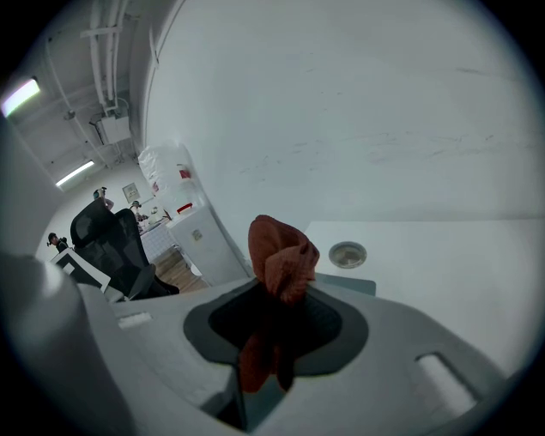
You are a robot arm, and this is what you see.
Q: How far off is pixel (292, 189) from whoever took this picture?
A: 39.2 centimetres
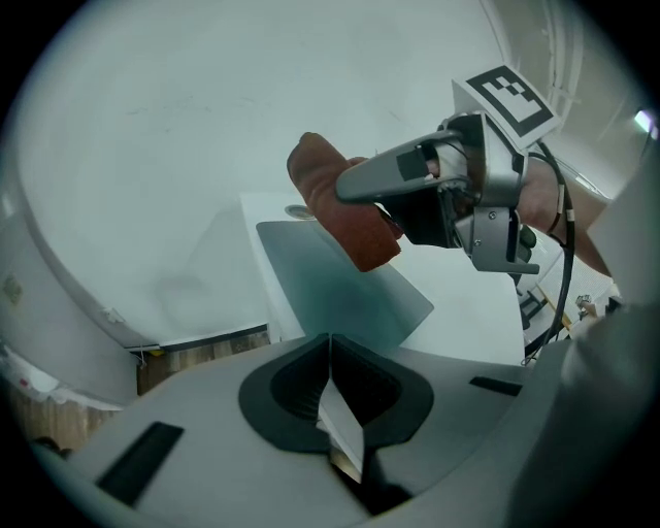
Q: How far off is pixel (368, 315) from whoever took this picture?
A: 15.7 centimetres
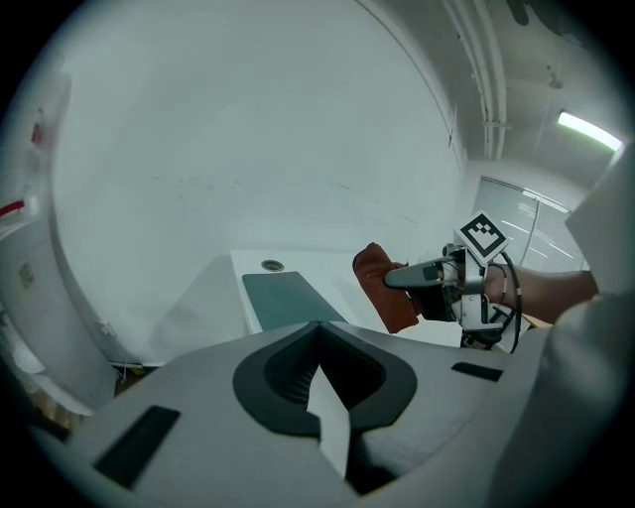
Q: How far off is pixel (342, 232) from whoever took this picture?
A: 75.1 centimetres
